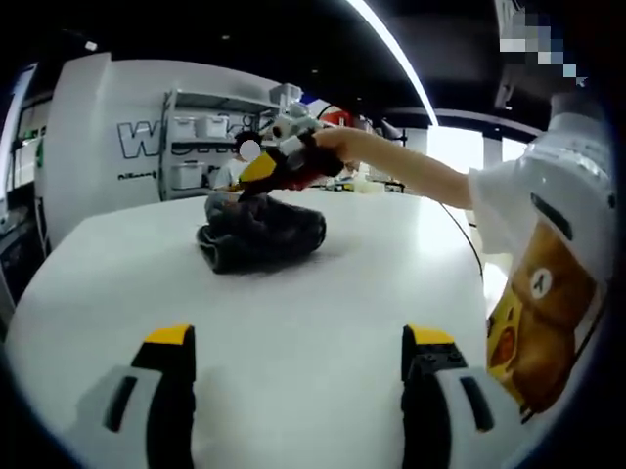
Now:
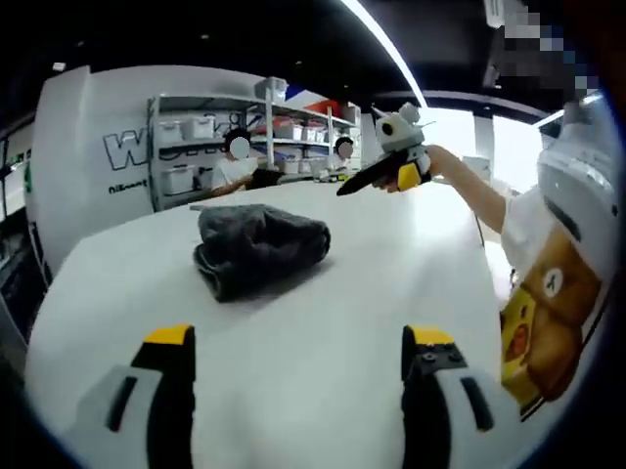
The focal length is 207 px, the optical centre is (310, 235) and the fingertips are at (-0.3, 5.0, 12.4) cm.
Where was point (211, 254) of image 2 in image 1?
[214, 232]
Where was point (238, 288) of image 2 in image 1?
[235, 263]
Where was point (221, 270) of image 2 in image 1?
[221, 242]
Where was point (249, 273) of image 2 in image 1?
[250, 250]
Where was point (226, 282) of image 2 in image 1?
[225, 256]
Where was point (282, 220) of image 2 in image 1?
[282, 204]
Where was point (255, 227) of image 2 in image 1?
[257, 206]
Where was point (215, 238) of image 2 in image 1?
[220, 217]
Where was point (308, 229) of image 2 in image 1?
[305, 214]
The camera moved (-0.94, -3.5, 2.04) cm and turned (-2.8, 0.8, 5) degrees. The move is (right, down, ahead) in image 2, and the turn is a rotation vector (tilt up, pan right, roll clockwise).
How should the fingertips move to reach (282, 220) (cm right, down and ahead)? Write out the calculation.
Same point in image 1: (282, 204)
Lens distortion: small
With the camera's turn undone = (282, 204) rotated by (2.8, -0.8, -5) degrees = (276, 196)
Parallax in y = 196 - 220 = -24 px
Pixels from centre = 196 - 235 = -39 px
Depth = (focal length * move down - pixels from centre * move ahead) / parallax = (207 * (-3.5) - (-39) * 2.04) / (-24) = (-724.5 - (-79.56)) / (-24) = -644.94 / (-24) = 26.9 cm
Right of the camera = (x - centre x) * depth / focal length = (282 - 310) * 26.9 / 207 = -3.6 cm
Down from the camera = (y - centre y) * depth / focal length = (220 - 235) * 26.9 / 207 = -1.9 cm
From the fingertips = (right, down, depth) - fingertips = (-3.6, -1.9, 26.9) - (-0.3, 5.0, 12.4) = (-3.3, -6.9, 14.5) cm
Is that point where the fingertips would close? no
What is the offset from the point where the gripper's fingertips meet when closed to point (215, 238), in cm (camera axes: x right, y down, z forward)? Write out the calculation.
Same point in image 1: (220, 217)
Lens distortion: too large to triangulate
Depth by eye: about 26.2 cm
Right of the camera: about -13.0 cm
Down from the camera: about 0.5 cm
From the fingertips = (right, down, depth) - fingertips = (-13.0, 0.5, 26.2) - (-0.3, 5.0, 12.4) = (-12.7, -4.5, 13.8) cm
Is that point where the fingertips would close? no
